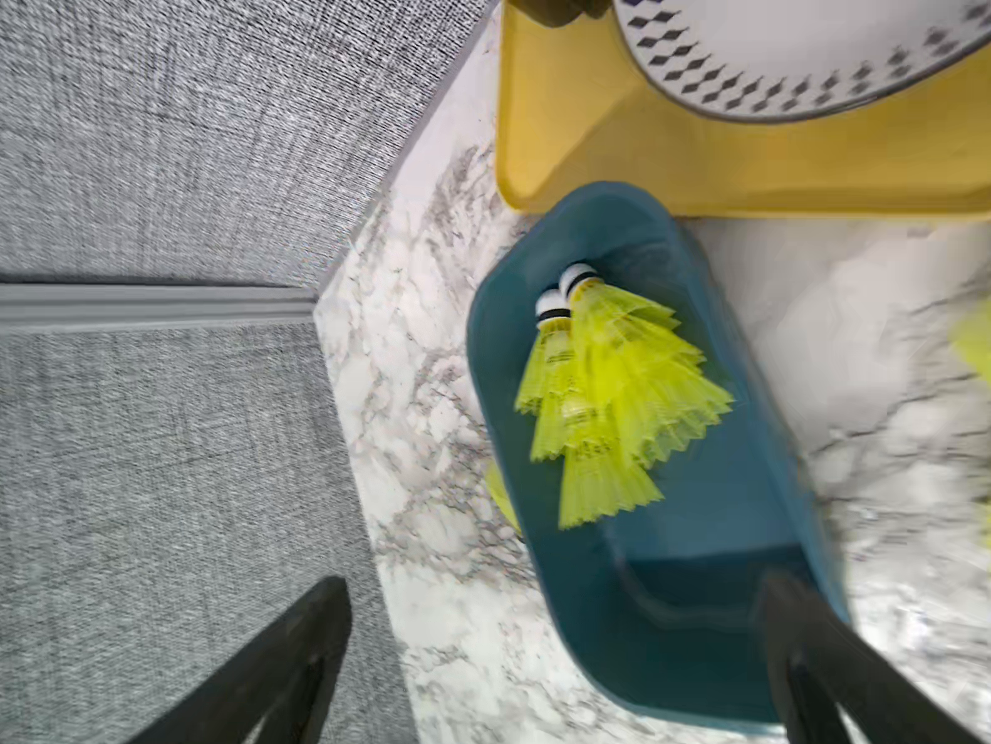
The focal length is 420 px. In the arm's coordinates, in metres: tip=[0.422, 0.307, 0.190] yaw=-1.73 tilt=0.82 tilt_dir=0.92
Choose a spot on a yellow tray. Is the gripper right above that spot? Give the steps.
Yellow tray: pixel (973, 145)
Where the gripper would land: (782, 442)
Error right in the image ≈ 0.061 m
Error up in the image ≈ 0.122 m
Image right, in the arm's axes = (cos(yaw), sin(yaw)) = (cos(-1.73), sin(-1.73)) = (-0.159, -0.987)
Image up, in the arm's axes = (-sin(yaw), cos(yaw)) = (0.987, -0.159)
Move = error right · image right + error up · image up = 0.061 · (-0.159, -0.987) + 0.122 · (0.987, -0.159) = (0.111, -0.080) m
Goal = tip + move = (0.422, 0.307) + (0.111, -0.080) = (0.533, 0.227) m
Distance to move = √(0.111² + (-0.080)²) = 0.137 m
Lined up (within 0.02 m)? 0.137 ≥ 0.02, so no
